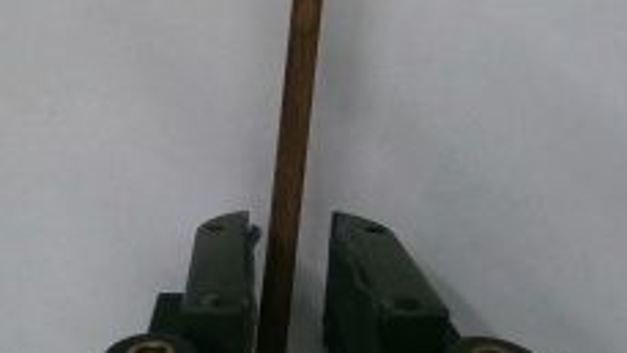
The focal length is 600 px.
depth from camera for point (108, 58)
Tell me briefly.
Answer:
Along the camera's viewing axis, point (108, 58) is 13.4 cm out.
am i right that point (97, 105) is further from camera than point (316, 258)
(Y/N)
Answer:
Y
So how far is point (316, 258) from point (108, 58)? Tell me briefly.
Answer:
As the crow flies, point (316, 258) to point (108, 58) is 7.2 cm.
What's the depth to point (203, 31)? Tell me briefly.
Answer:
The depth of point (203, 31) is 13.8 cm.
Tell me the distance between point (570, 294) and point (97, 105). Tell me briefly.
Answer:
From point (570, 294) to point (97, 105) it is 10.5 cm.
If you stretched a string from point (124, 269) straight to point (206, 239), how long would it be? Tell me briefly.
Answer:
The estimated distance from point (206, 239) to point (124, 269) is 3.6 cm.
